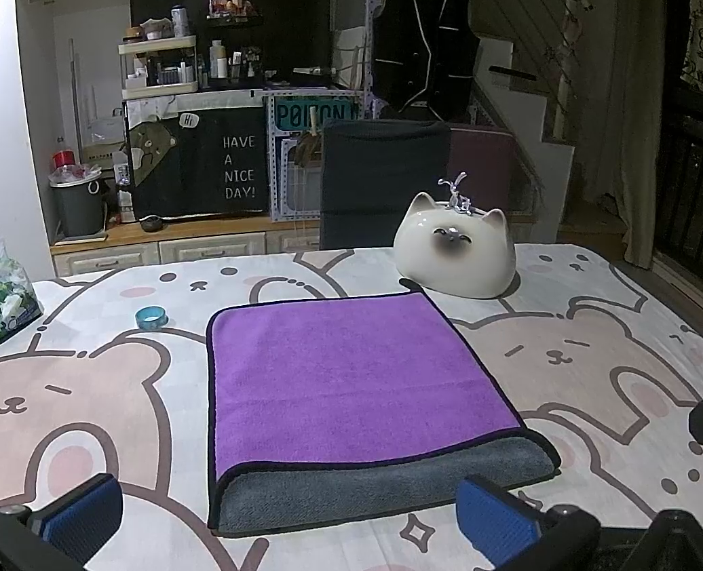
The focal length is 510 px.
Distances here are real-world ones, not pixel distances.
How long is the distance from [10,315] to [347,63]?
206.0cm

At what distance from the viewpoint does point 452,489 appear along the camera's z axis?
38.2 centimetres

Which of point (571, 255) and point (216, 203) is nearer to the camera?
point (571, 255)

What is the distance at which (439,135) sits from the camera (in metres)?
1.428

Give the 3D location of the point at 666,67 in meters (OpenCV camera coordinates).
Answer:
(1.986, -1.426, 2.511)

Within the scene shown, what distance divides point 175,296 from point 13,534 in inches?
23.89

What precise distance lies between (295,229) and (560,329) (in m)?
1.784

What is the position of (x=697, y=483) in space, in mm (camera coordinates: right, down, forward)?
(362, 180, 401)

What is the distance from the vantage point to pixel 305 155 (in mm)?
2200

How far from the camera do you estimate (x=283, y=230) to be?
2.298 meters

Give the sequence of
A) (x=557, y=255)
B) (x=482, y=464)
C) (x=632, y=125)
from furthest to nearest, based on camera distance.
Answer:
(x=632, y=125) > (x=557, y=255) > (x=482, y=464)

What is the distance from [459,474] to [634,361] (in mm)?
351

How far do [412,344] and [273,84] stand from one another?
76.51 inches

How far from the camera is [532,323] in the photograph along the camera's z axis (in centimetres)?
64.8

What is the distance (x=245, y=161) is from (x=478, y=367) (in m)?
1.877

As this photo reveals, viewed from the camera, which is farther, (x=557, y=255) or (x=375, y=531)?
(x=557, y=255)

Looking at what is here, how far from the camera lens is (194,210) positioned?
224.2 centimetres

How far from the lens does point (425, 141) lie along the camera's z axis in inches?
55.84

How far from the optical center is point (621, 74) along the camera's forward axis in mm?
2726

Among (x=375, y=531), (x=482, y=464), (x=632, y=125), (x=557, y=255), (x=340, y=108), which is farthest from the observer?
(x=632, y=125)

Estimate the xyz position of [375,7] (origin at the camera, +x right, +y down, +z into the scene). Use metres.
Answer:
(0.134, -1.193, 1.931)

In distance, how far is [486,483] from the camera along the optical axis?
0.132 meters

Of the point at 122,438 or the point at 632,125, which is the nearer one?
the point at 122,438
